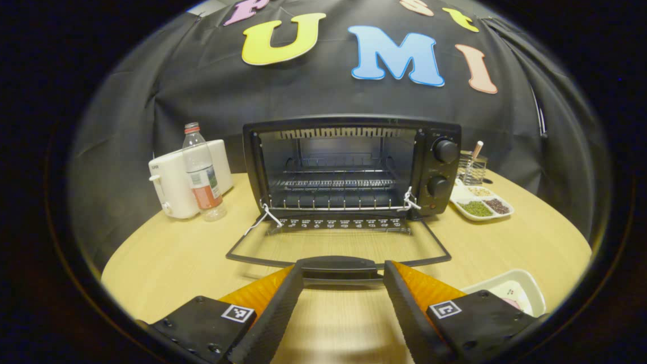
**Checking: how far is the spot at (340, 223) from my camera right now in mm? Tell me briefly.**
Looks like 327mm.

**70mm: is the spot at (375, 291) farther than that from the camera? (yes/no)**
yes

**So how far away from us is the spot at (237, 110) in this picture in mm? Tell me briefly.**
575mm.

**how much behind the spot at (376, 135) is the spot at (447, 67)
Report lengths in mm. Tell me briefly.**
by 194mm

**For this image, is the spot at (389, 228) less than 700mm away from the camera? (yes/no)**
yes

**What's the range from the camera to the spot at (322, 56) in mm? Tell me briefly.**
The spot at (322, 56) sits about 496mm away.

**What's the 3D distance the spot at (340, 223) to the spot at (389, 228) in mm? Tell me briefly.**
Around 91mm.

